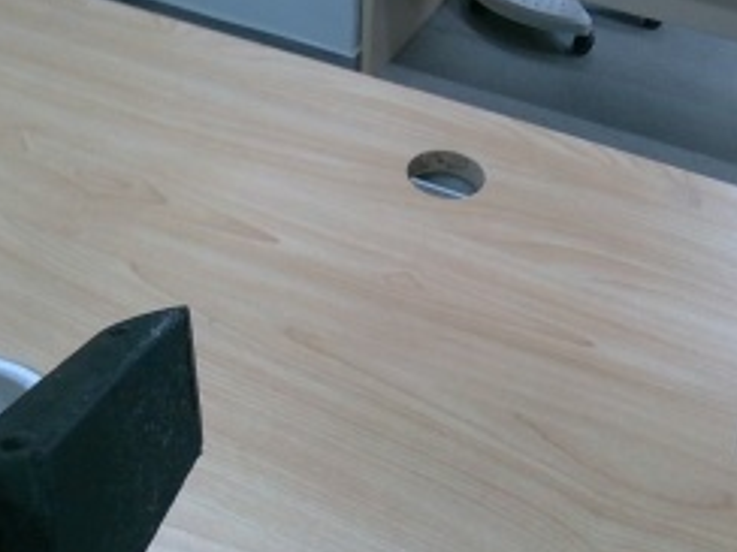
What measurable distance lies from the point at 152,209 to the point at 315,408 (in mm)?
163

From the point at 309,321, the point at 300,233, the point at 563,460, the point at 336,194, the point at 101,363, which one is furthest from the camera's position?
the point at 336,194

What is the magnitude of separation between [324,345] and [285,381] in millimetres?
27

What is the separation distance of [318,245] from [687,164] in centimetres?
135.3

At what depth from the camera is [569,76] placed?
1.705m

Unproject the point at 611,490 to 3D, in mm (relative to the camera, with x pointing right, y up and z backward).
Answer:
(102, -90, -267)

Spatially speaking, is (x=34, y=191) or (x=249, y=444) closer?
(x=249, y=444)

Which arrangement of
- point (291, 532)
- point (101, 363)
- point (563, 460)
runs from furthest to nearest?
point (563, 460) → point (291, 532) → point (101, 363)

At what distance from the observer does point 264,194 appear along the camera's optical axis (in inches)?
15.43

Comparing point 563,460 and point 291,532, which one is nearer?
point 291,532

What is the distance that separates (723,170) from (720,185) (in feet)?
3.918

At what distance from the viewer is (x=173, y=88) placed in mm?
468

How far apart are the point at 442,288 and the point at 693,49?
189.2 centimetres

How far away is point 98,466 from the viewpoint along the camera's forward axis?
71 millimetres

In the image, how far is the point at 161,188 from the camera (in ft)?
1.287

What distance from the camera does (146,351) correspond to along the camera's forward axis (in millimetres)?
83

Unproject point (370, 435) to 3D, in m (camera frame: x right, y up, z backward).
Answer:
(0.001, -0.069, -0.281)

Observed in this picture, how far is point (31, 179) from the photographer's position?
15.52 inches

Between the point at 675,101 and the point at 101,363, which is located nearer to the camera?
the point at 101,363

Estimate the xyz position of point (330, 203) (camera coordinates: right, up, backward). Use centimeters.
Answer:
(-2.1, 4.2, -38.9)

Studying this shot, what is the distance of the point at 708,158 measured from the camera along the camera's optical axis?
1.479m

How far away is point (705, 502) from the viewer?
0.868ft

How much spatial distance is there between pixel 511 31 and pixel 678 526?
5.972 ft
